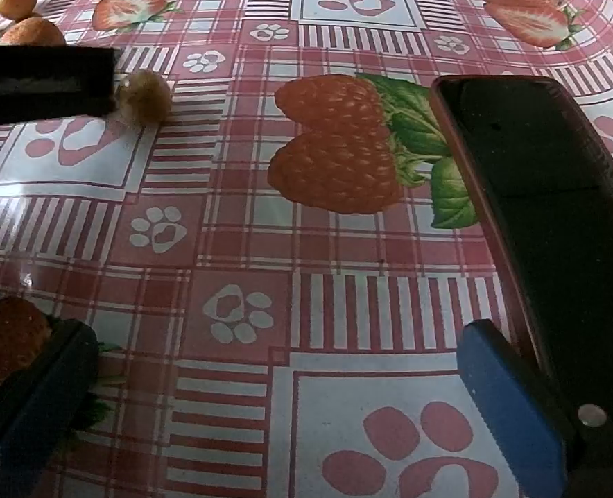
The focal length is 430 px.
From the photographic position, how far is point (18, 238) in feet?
0.424

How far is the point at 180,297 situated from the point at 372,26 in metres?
0.179

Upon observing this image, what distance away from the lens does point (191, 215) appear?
5.48 inches

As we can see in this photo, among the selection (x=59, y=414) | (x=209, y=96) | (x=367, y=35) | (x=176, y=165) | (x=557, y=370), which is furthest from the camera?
(x=367, y=35)

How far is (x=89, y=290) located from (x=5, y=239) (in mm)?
45

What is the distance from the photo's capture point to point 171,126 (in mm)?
161

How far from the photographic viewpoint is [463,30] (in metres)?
0.213

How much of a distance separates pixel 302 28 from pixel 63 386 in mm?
200

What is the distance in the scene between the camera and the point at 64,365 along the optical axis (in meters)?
0.085

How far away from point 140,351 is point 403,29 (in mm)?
206

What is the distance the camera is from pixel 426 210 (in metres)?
0.145

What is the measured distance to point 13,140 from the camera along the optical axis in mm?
155

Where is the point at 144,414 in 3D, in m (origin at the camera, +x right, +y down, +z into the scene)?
(-0.043, 0.046, 0.105)

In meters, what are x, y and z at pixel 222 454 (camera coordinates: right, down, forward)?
(-0.021, 0.054, 0.101)

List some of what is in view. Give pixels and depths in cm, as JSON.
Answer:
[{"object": "small brown fruit", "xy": [146, 97], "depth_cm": 14.7}, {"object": "black phone", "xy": [564, 231], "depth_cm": 13.1}]

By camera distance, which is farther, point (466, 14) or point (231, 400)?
point (466, 14)

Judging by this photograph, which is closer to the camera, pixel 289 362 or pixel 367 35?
pixel 289 362

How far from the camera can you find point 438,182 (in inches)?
5.98
